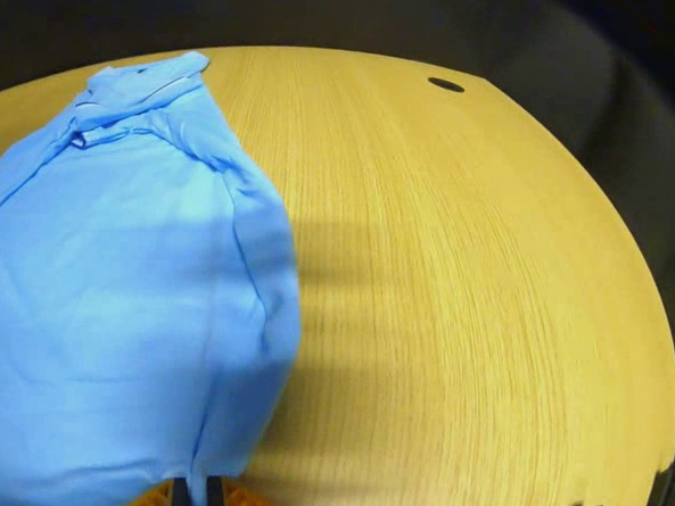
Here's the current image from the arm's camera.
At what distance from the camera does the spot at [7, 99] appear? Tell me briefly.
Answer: About 410 mm from the camera.
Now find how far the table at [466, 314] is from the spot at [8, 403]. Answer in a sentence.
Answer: It's about 252 mm.
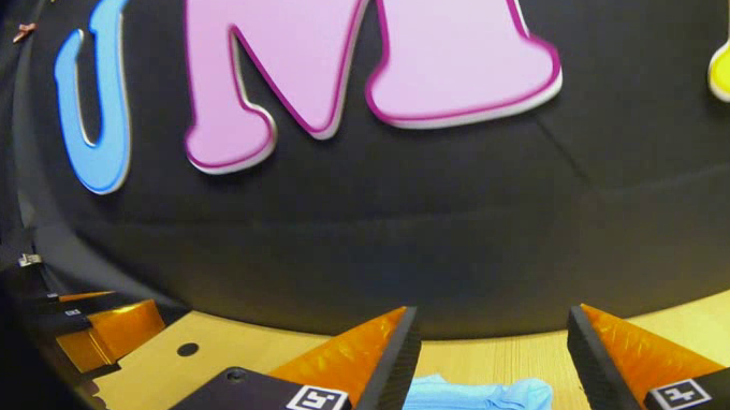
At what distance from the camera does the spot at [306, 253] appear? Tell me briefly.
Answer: About 383 mm from the camera.
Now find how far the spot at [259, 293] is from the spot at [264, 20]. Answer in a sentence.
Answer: It's about 392 mm.
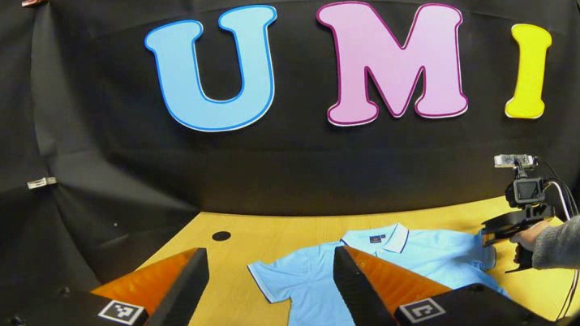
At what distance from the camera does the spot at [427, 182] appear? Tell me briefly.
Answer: About 627 mm from the camera.
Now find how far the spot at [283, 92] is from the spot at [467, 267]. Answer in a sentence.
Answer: It's about 613 mm.
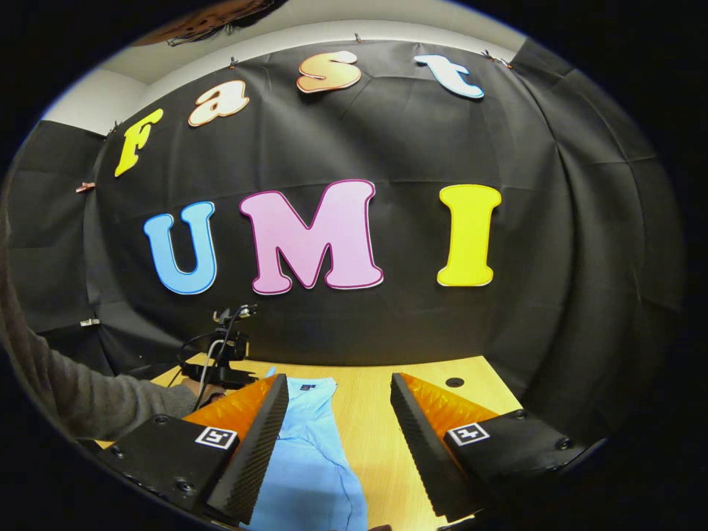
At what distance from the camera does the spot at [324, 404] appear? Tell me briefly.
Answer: About 508 mm from the camera.
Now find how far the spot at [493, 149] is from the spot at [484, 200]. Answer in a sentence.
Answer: It's about 189 mm.
